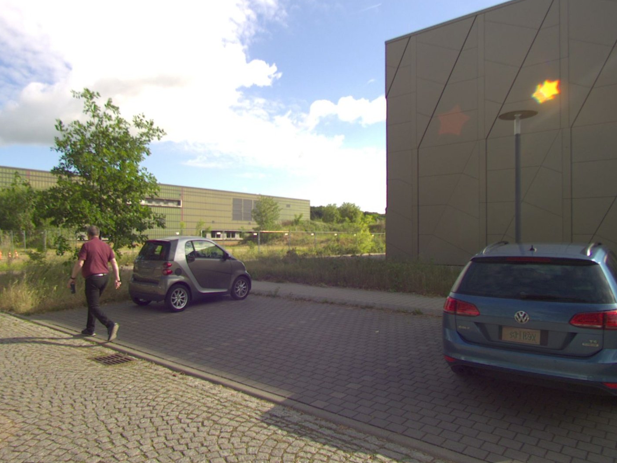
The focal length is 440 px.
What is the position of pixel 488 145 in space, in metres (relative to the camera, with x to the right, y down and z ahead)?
(6.92, -3.25, 17.60)

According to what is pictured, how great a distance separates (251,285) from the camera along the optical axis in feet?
34.9

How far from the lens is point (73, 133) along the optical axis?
37.0 feet

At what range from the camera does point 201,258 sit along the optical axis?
9509 mm

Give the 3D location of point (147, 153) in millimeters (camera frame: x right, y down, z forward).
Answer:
(-4539, -2135, 11948)

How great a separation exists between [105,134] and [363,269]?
8.16 m

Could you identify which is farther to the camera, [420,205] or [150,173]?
[420,205]

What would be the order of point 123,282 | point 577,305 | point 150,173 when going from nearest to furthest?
1. point 577,305
2. point 123,282
3. point 150,173

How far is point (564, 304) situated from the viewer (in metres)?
3.84

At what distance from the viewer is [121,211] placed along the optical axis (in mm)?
12216

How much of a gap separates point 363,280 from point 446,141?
8.95 meters

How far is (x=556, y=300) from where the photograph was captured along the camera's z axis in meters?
3.90

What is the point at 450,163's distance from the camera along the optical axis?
18.5 m

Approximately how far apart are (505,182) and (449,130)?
9.93ft

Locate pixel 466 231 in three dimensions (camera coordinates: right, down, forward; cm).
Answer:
(622, -2, 1804)

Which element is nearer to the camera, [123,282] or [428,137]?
[123,282]

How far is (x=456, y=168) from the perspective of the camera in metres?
18.3

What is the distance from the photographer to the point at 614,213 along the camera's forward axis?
1528 cm

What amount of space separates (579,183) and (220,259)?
42.4 feet

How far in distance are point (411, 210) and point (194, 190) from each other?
63606mm

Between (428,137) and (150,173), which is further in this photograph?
(428,137)

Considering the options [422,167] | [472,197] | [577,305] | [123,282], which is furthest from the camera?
[422,167]

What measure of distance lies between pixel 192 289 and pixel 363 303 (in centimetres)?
374
